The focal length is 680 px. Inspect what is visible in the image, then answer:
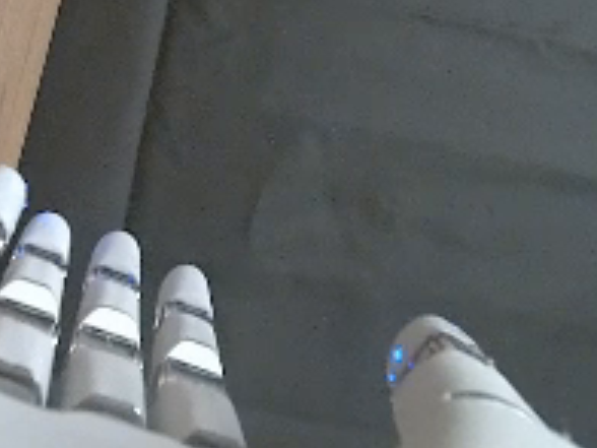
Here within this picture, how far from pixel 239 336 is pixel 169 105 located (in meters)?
0.17

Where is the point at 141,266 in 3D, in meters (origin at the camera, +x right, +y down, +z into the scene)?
(-0.118, 0.029, 0.490)

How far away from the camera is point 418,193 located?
21.29 inches

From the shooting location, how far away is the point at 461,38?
1.812ft

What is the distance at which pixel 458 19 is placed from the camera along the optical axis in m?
0.55

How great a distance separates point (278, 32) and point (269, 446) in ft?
0.94

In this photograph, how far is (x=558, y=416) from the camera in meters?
0.56

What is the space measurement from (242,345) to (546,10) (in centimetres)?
33.0

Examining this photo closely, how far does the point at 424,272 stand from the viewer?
0.54 meters

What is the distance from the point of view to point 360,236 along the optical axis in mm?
529

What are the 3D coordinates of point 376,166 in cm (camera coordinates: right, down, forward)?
(5.3, -4.0, 53.4)

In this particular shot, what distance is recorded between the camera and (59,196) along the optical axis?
18.74 inches

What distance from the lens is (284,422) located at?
0.51 m

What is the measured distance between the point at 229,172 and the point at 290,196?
49 millimetres

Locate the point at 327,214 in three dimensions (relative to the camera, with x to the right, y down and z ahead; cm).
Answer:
(1.7, -0.6, 52.4)

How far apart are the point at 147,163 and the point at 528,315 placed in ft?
1.01

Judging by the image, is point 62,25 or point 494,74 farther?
point 494,74

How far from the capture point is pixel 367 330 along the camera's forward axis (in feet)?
1.73

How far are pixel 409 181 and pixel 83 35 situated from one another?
0.868ft
